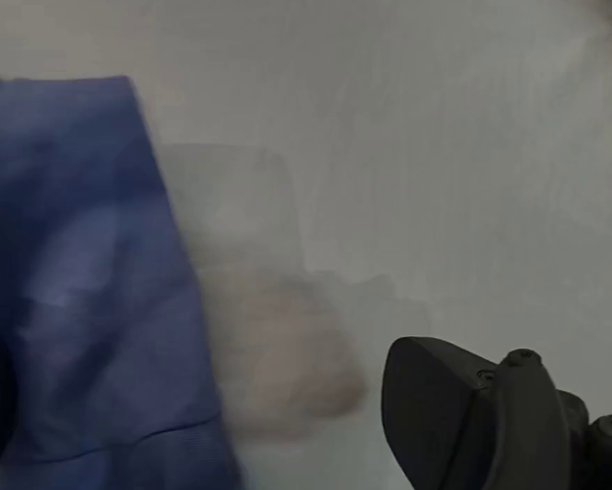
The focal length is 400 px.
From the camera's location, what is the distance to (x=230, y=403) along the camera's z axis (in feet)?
0.351

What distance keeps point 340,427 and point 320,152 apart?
0.090 m

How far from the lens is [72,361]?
0.086m

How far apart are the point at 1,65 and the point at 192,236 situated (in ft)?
0.293

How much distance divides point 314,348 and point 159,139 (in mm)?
80

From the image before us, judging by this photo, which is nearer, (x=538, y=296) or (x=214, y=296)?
(x=214, y=296)

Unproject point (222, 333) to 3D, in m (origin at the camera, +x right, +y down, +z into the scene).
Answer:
(-0.022, 0.025, 0.110)

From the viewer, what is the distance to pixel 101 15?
114 millimetres

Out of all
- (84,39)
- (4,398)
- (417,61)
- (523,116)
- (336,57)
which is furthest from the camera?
(523,116)

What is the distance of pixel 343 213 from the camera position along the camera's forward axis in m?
0.135

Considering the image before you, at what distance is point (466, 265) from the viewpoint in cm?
15.3

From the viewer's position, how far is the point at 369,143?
0.481 ft

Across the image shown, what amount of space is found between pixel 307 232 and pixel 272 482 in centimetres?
7.8

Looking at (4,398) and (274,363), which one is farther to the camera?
(274,363)

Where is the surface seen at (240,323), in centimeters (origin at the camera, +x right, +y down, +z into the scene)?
(-1.8, 2.3, 11.3)

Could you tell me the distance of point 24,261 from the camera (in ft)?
0.280

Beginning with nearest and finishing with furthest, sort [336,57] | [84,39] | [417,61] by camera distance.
[84,39] → [336,57] → [417,61]

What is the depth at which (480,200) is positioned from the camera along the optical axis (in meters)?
0.165

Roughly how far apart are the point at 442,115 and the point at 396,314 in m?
0.091

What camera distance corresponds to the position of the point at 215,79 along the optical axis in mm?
126

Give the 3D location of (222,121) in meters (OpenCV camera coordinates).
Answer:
(-0.027, -0.041, 0.124)

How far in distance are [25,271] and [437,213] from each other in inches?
5.57

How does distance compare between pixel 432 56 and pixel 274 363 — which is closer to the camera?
pixel 274 363
